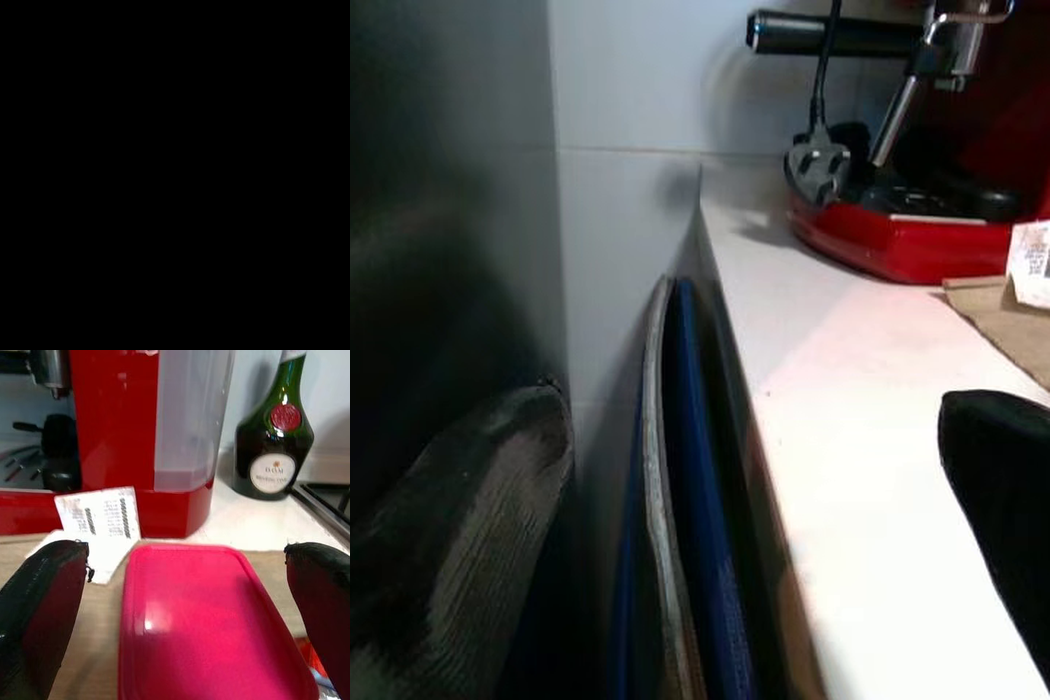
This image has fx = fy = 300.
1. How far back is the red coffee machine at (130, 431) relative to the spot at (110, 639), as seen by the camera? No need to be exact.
46 mm
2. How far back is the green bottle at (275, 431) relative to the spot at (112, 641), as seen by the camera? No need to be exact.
165 mm
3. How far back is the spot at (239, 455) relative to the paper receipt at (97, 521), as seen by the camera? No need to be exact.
126 mm
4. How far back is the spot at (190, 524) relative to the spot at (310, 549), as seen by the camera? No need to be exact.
191 mm
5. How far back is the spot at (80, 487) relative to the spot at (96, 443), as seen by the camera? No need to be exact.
34 mm
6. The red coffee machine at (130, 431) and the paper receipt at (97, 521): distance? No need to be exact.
78 mm
